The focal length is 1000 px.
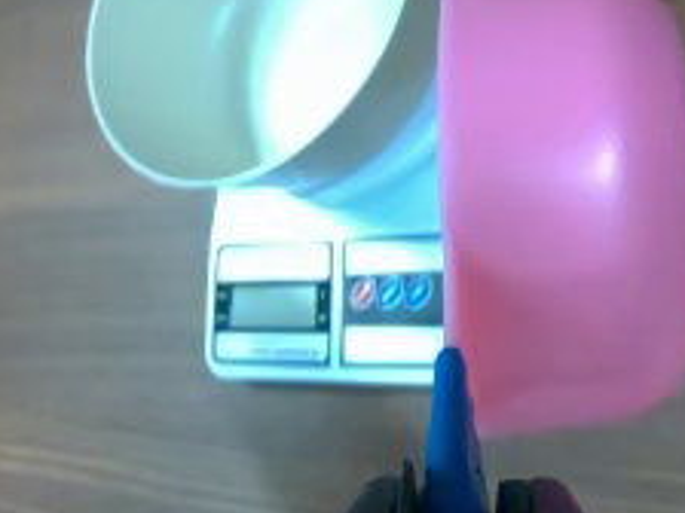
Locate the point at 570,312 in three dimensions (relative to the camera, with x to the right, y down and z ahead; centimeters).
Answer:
(2.7, 0.7, 11.7)

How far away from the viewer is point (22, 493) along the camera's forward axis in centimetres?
56.6

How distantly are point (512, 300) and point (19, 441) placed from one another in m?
0.509

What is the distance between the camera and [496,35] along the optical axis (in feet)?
0.379

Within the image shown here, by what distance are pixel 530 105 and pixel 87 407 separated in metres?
0.476

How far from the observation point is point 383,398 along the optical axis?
1.465ft

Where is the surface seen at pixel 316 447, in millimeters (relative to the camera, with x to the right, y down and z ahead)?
(-10, 85, 463)

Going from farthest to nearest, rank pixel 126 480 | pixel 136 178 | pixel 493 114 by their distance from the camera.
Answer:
pixel 136 178 > pixel 126 480 > pixel 493 114

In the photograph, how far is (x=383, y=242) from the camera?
43.5cm

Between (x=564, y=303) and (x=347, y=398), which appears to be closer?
(x=564, y=303)

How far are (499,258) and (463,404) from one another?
0.064ft

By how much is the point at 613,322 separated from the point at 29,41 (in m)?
0.599

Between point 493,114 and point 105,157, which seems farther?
point 105,157

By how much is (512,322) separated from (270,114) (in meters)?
0.363

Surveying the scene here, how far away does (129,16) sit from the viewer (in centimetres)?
45.7

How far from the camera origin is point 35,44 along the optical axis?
0.646m

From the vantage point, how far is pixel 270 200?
0.474 metres

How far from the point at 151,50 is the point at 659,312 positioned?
1.243 feet

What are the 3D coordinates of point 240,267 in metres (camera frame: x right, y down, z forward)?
(-0.046, 0.004, 0.480)

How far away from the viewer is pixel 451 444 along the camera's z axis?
9.6 cm

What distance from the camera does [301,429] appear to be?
46.9 cm

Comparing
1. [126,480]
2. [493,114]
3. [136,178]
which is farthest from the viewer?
[136,178]

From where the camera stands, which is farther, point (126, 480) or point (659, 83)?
point (126, 480)
